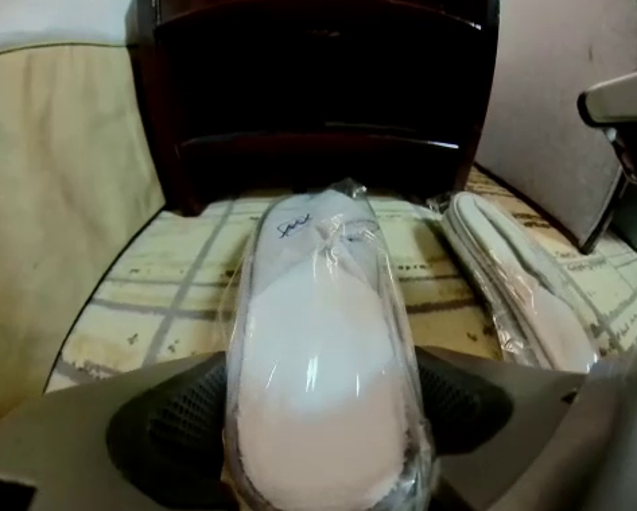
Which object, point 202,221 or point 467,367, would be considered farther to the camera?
point 202,221

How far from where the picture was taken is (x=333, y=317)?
0.339 feet

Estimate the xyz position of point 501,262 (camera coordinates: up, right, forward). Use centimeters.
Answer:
(-0.8, 17.7, 15.9)

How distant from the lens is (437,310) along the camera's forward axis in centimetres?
18.5

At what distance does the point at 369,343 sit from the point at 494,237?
198mm

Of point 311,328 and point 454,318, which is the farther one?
point 454,318

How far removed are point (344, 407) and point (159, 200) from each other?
1.331 ft

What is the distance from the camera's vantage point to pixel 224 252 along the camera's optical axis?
0.248m

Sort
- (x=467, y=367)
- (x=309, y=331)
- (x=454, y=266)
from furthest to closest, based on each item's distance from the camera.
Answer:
(x=454, y=266) → (x=309, y=331) → (x=467, y=367)

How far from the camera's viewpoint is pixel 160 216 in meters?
0.319

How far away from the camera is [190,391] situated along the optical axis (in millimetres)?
64

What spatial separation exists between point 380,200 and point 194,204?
332 mm

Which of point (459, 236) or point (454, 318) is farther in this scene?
point (459, 236)

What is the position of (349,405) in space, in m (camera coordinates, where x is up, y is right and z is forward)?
(-0.067, 0.014, 0.079)

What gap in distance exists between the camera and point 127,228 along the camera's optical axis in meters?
0.232

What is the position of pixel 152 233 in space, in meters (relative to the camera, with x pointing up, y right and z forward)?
(0.033, -0.271, 0.278)

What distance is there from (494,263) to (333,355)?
183mm

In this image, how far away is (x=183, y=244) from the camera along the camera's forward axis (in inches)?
10.20

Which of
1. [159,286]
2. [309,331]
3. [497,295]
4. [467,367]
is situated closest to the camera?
[467,367]

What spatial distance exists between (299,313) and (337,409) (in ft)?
0.162

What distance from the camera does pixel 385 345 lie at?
9.6 cm

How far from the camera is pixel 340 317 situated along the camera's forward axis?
0.103 meters
